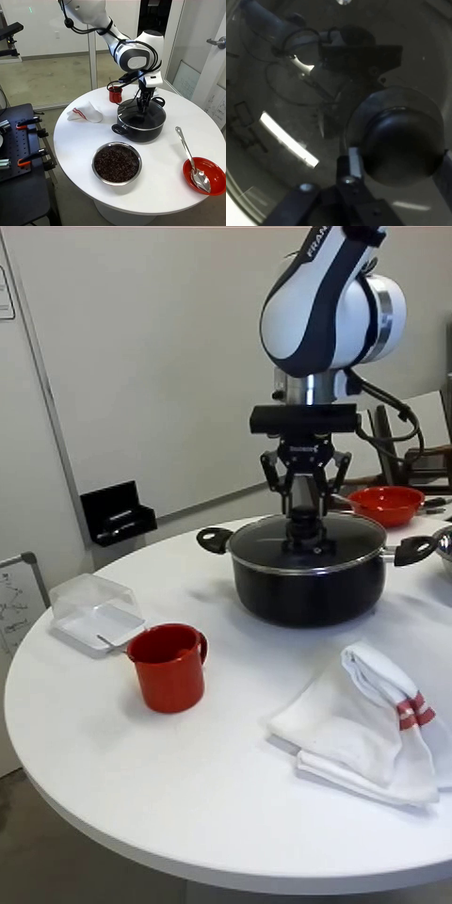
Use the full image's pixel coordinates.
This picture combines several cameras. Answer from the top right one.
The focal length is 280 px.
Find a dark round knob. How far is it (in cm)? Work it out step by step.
Position in the image: (401, 142)
Edges: (361, 147), (444, 147)
Size in the image = 444 − 361 = 83 px
Actual size ≈ 4.5 cm
Distance from the camera = focal length × actual size / size in the image = 280 × 4.5 / 83 = 15.2 cm
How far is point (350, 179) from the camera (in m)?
0.127
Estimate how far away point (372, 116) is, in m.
0.152
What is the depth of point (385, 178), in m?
0.157
